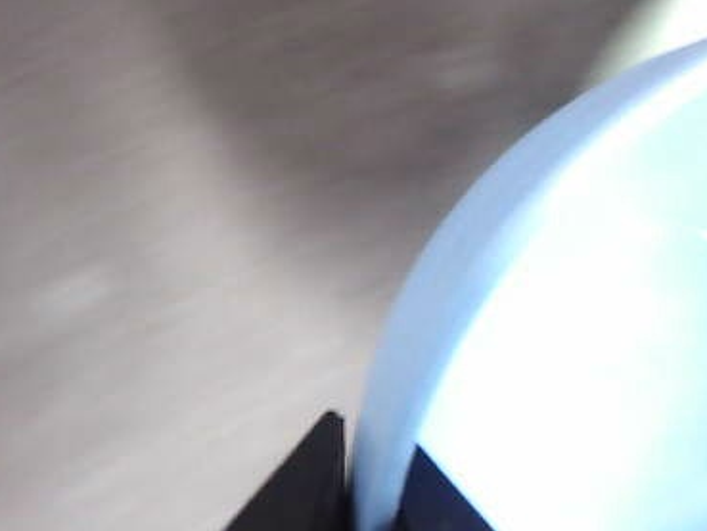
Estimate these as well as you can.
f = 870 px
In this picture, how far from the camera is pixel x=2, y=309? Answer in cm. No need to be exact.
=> roughly 24 cm
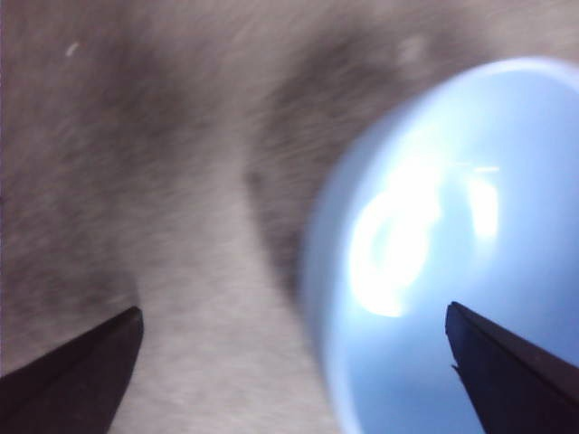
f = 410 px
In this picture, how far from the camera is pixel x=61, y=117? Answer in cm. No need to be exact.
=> roughly 11 cm
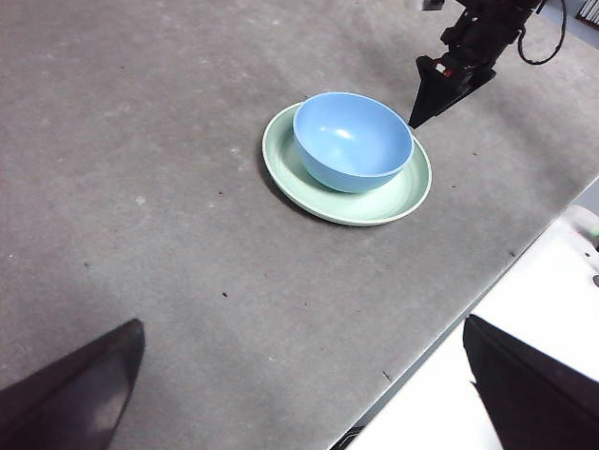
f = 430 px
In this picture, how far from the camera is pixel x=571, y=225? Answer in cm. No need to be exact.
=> roughly 52 cm
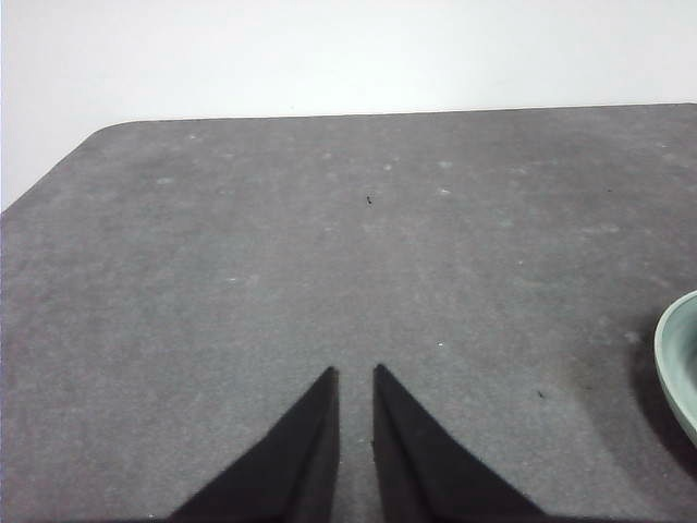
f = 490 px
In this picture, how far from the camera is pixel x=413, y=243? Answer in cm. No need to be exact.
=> roughly 41 cm
